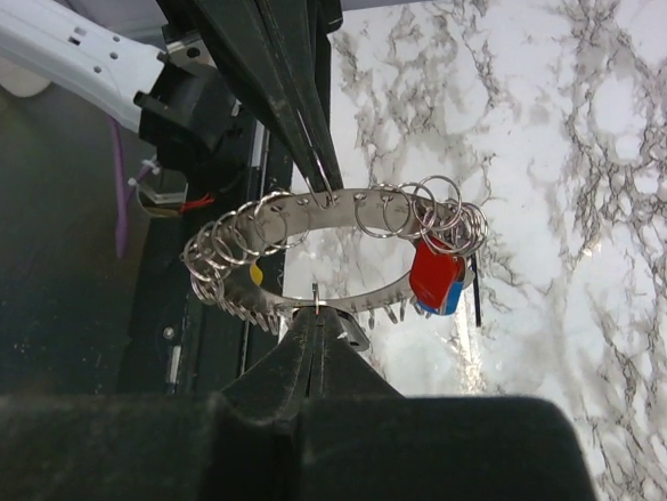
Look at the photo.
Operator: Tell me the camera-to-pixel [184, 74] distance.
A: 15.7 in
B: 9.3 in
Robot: A: 15.7 in
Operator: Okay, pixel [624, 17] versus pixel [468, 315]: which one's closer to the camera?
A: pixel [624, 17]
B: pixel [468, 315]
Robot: B: pixel [468, 315]
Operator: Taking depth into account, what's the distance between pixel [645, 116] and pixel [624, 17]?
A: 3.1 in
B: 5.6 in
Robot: B: 5.6 in
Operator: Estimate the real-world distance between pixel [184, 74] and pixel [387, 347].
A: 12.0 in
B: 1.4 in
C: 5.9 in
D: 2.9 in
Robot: A: 12.0 in
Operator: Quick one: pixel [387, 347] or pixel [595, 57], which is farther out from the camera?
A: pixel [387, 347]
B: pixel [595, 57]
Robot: B: pixel [595, 57]
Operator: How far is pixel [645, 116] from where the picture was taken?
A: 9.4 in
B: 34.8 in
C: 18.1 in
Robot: C: 18.1 in
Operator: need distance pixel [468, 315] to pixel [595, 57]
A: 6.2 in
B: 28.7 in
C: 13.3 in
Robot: C: 13.3 in
